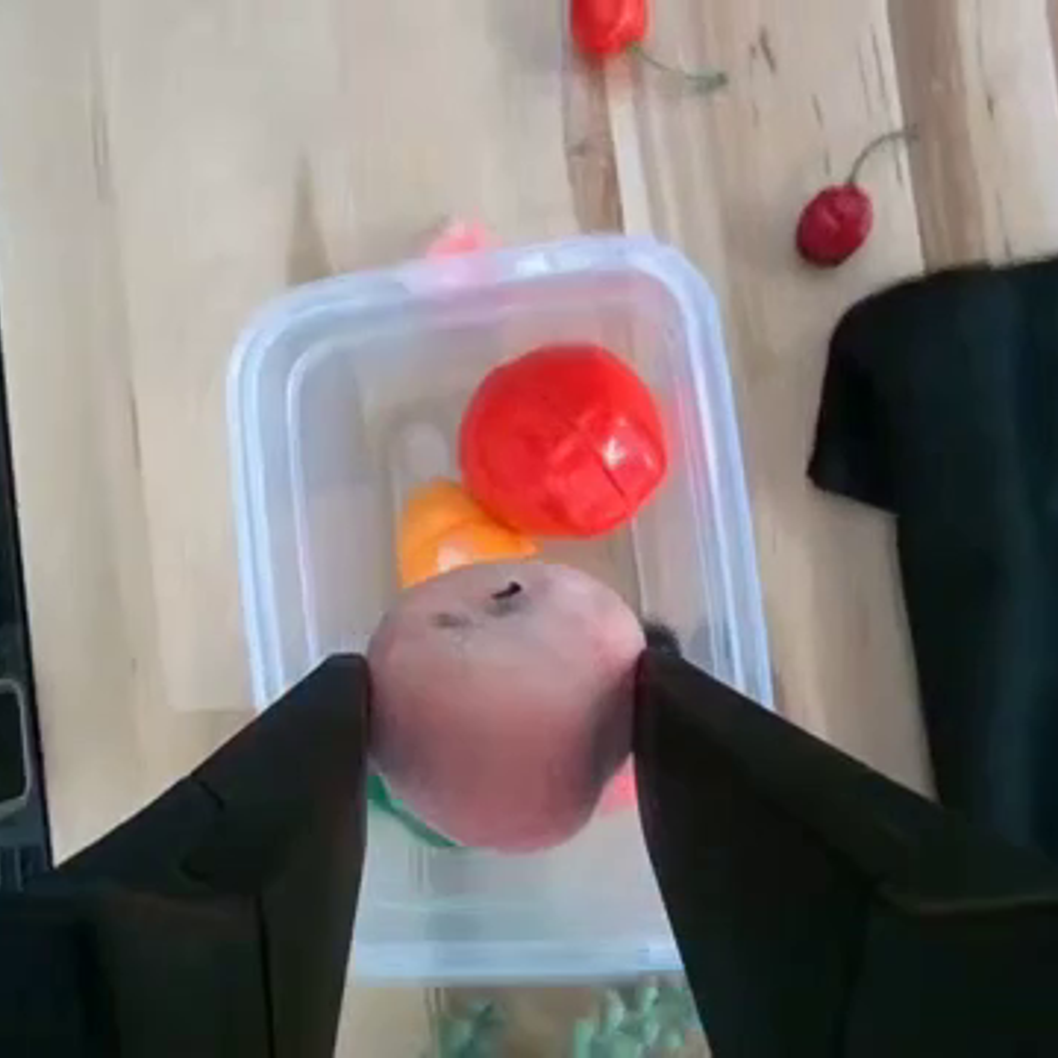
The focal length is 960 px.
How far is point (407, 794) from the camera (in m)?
0.11
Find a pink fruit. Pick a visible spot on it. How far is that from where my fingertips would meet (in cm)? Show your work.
Where the fingertips would meet: at (513, 694), depth ≈ 10.9 cm
Pink fruit: at (495, 700), depth ≈ 10.2 cm
Ahead = object depth - fingertip depth = 10.2 - 10.9 = -0.7 cm
Right of the fingertips ≈ -0.3 cm
Down from the fingertips ≈ 0.0 cm
Distance = sqrt(ahead^2 + right^2 + down^2) = sqrt((-0.7)^2 + (-0.3)^2 + 0.0^2) = 0.8 cm
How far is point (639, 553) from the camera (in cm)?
30.7
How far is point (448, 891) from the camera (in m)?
0.32
